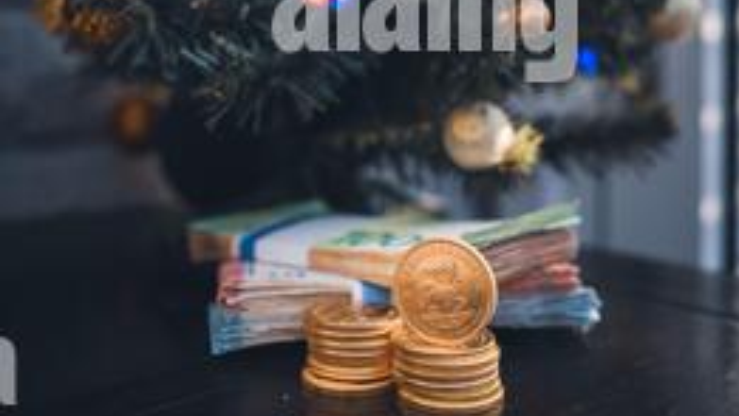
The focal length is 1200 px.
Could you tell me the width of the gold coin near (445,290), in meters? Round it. 0.03
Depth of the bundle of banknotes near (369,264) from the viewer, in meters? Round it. 0.41
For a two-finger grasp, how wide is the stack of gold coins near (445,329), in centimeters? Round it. 3
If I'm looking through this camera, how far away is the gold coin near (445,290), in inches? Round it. 15
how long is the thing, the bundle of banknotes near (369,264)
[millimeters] 135
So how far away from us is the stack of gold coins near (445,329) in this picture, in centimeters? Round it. 37
